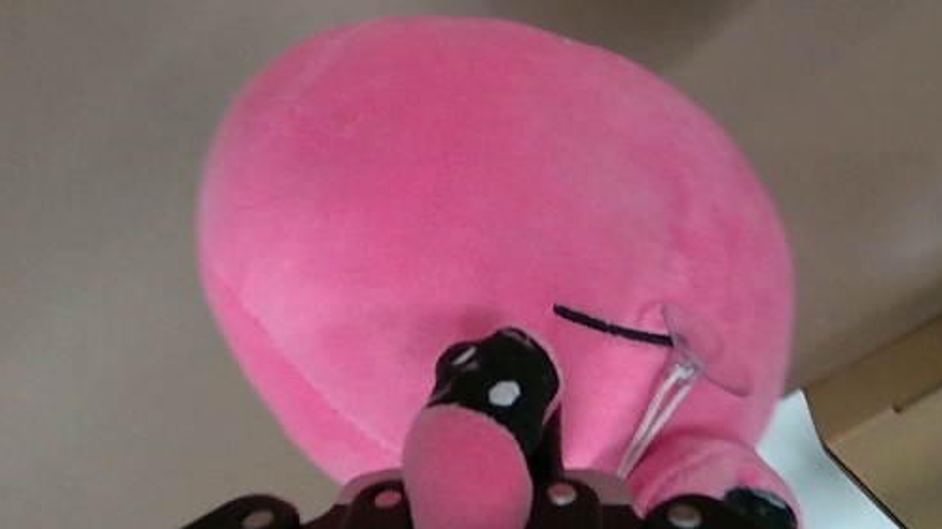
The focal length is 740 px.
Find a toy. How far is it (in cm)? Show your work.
Pixel: (431, 186)
Edges: (248, 376), (775, 212)
Apparent size = √((775 − 248)² + (376 − 212)²) = 552 px
Actual size ≈ 11.7 cm
Distance from the camera = focal length × actual size ÷ apparent size = 740 × 11.7 ÷ 552 = 15.7 cm
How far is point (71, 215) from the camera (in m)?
0.509
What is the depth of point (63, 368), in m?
0.574
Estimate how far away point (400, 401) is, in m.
0.135
